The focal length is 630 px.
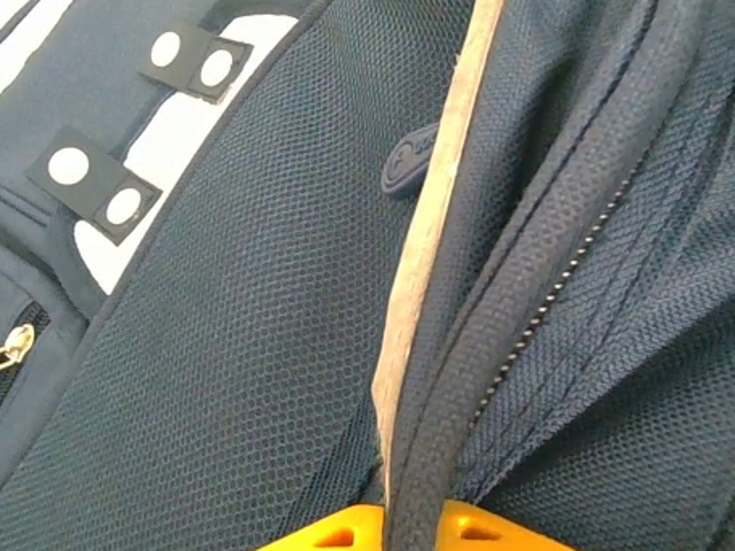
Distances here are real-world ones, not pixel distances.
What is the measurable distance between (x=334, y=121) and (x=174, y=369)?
0.06m

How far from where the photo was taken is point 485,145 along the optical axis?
0.09 metres

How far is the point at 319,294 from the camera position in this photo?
4.66 inches

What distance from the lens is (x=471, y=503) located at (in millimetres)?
89

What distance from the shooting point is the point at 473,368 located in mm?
72

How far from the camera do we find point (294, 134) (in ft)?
0.43

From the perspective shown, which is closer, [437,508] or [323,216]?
[437,508]

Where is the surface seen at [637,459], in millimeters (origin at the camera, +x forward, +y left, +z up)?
(86, -38, -26)

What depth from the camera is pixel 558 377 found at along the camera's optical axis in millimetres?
87

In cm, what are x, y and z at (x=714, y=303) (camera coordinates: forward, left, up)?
(8.5, -4.9, -0.4)

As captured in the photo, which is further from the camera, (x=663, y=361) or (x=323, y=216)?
(x=323, y=216)

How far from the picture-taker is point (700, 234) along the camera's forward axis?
88 millimetres

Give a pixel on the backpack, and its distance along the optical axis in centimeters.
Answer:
[211, 326], 12.7 centimeters

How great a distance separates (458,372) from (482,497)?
2.8 cm

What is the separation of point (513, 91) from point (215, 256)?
0.07 m

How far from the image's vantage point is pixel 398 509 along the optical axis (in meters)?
0.07

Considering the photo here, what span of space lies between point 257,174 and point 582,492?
3.40 inches

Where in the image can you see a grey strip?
(444,163)
